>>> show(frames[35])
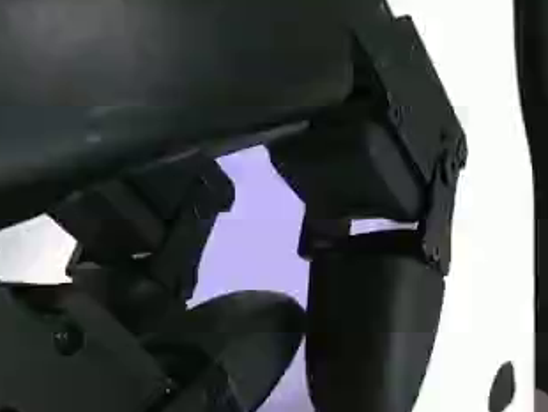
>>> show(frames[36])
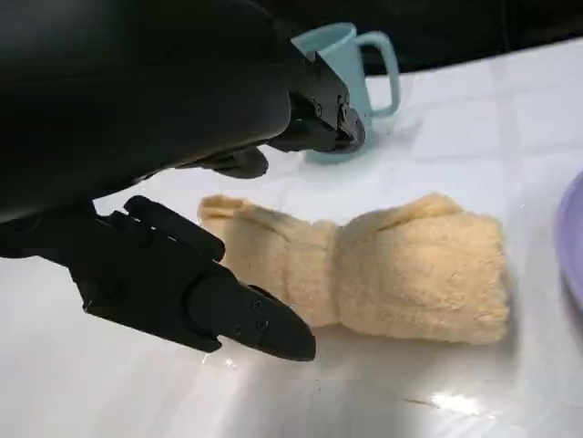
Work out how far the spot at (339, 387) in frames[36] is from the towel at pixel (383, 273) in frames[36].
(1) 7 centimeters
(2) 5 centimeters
(1)
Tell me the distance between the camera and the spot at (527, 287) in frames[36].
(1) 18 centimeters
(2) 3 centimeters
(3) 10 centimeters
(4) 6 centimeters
(1)
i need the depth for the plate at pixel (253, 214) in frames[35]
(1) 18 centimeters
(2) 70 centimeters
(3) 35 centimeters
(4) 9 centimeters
(3)
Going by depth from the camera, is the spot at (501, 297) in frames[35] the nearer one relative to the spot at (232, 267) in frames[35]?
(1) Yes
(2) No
(2)
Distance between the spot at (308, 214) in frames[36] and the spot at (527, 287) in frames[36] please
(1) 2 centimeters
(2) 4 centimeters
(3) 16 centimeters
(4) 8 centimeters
(3)
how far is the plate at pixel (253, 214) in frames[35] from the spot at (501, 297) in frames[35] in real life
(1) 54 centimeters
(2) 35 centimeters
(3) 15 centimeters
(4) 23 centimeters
(2)
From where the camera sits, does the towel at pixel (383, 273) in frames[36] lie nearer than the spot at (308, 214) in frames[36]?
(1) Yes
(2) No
(1)
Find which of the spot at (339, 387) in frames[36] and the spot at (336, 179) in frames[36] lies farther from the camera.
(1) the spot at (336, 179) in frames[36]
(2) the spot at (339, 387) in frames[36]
(1)
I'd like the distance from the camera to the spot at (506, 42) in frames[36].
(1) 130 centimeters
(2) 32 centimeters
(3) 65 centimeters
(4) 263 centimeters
(3)
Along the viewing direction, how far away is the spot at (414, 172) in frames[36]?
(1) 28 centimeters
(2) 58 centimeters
(1)
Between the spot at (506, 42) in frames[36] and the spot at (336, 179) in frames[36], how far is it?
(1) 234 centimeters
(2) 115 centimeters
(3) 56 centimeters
(3)
